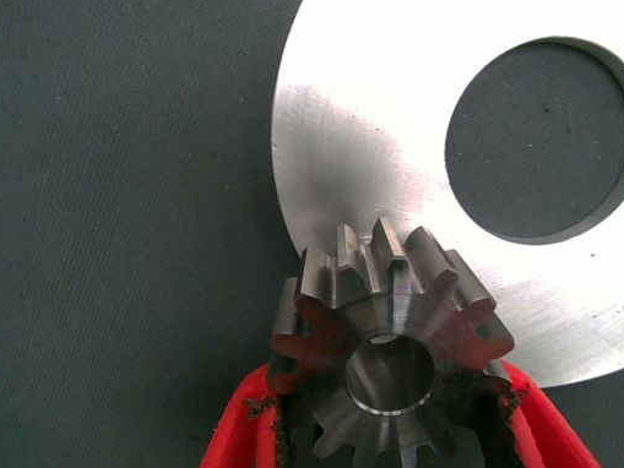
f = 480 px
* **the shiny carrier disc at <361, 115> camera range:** 12 centimeters
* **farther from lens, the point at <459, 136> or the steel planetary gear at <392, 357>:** The point at <459, 136>
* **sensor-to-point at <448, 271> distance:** 7 centimeters
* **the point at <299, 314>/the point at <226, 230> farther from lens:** The point at <226, 230>
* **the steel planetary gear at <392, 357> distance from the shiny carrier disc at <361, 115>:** 6 centimeters
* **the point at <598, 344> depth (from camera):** 13 centimeters
